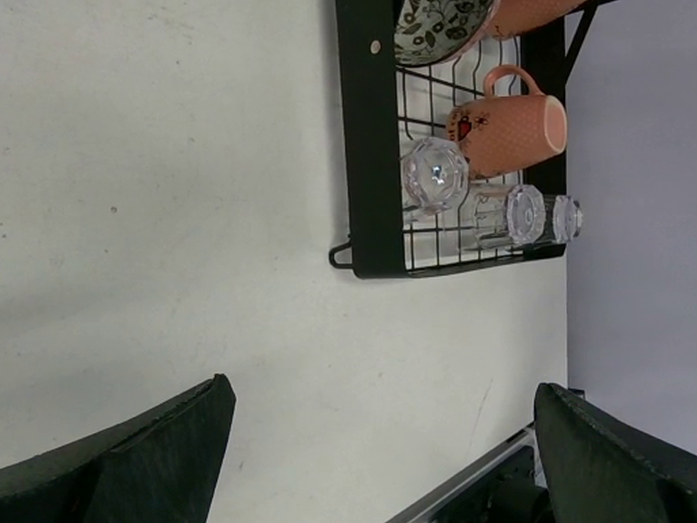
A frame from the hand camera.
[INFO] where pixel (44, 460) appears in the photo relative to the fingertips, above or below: below
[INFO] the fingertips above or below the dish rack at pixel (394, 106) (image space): below
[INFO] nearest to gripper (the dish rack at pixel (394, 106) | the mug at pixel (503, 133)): dish rack
